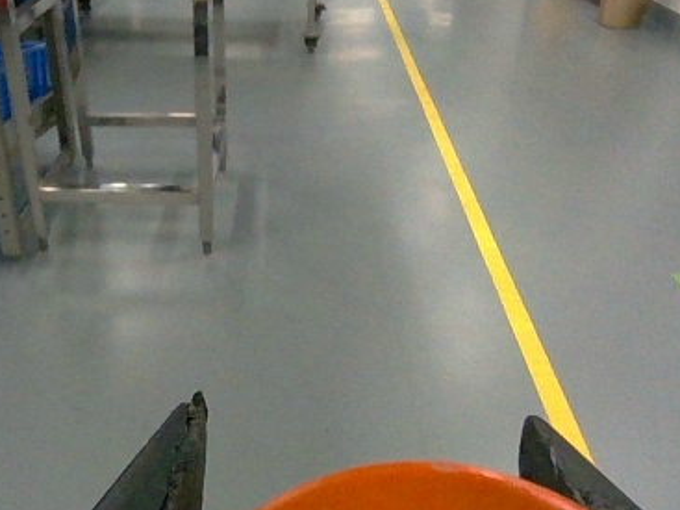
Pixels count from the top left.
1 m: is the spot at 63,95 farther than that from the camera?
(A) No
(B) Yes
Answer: B
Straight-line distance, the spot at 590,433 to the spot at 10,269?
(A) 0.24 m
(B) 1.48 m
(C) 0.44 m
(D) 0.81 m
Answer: B
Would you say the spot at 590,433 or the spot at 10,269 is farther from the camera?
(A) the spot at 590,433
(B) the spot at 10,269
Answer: B
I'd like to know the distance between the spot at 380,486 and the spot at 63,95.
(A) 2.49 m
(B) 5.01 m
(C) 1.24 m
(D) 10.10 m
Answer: A
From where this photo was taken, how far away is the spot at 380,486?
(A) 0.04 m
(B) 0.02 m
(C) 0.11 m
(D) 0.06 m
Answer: D
